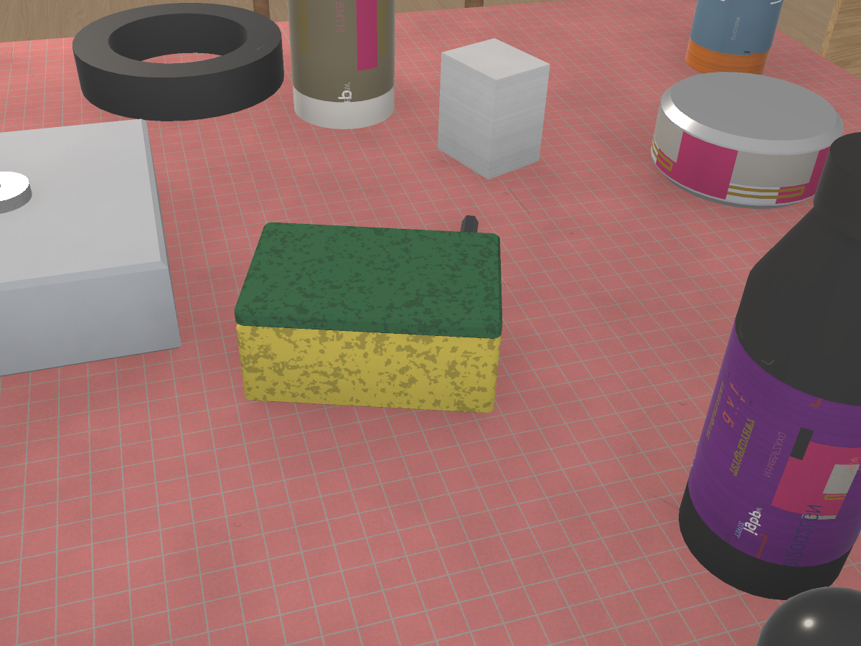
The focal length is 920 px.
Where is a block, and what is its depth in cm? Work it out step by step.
Location: (491, 107)
Opposite edges: (489, 179), (496, 40)
Apparent size = √((496 - 489)² + (179 - 40)²) = 139 px
True size ≈ 6.8 cm
Depth = focal length × true size / apparent size = 920 × 6.8 / 139 = 45.0 cm
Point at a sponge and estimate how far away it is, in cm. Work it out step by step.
Location: (372, 317)
Opposite edges: (234, 310), (501, 323)
Apparent size = √((501 - 234)² + (323 - 310)²) = 267 px
True size ≈ 8.4 cm
Depth = focal length × true size / apparent size = 920 × 8.4 / 267 = 28.9 cm
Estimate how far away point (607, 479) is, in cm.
29.1
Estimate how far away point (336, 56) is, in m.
0.457
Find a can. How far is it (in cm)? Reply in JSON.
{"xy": [744, 139], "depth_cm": 40.9}
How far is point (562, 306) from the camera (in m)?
0.363
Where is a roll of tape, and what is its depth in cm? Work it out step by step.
Location: (179, 82)
Opposite edges: (77, 69), (282, 54)
Apparent size = √((282 - 77)² + (69 - 54)²) = 206 px
True size ≈ 10.8 cm
Depth = focal length × true size / apparent size = 920 × 10.8 / 206 = 48.2 cm
